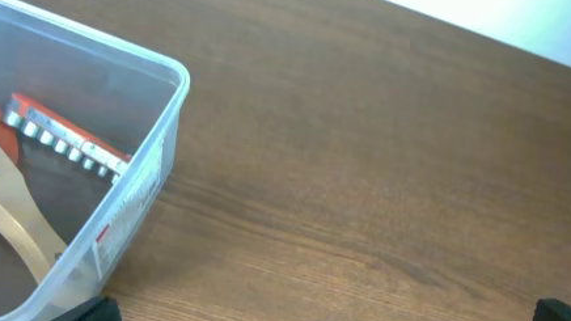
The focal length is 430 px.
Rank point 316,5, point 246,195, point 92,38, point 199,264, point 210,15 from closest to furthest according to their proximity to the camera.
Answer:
1. point 92,38
2. point 199,264
3. point 246,195
4. point 210,15
5. point 316,5

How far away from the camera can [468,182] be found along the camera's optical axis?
0.420m

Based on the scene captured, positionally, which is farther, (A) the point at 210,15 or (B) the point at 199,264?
(A) the point at 210,15

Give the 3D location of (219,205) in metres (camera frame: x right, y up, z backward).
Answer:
(-0.052, -0.036, -0.348)

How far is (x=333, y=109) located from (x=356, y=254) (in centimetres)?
16.5

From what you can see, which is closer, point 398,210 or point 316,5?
point 398,210

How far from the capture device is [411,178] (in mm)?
407

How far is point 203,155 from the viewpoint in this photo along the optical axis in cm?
37.5

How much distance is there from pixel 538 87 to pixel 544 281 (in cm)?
31.2

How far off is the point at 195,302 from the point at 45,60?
0.662 feet

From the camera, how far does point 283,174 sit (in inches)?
14.92

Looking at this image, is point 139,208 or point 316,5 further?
point 316,5

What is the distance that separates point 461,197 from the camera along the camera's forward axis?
406mm

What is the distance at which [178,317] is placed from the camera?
290mm

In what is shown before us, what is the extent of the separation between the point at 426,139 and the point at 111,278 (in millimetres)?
323

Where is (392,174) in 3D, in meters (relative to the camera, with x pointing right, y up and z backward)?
(0.104, -0.014, -0.405)

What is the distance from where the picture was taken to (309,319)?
12.00 inches

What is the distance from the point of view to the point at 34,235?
0.278 m

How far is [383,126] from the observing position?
17.48 inches

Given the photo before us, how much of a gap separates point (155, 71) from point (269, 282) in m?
0.169

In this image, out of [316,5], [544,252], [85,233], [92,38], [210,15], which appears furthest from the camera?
[316,5]

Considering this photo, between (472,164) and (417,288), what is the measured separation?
170 mm

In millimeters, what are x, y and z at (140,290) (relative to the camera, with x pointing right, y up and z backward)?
(-97, -88, -296)
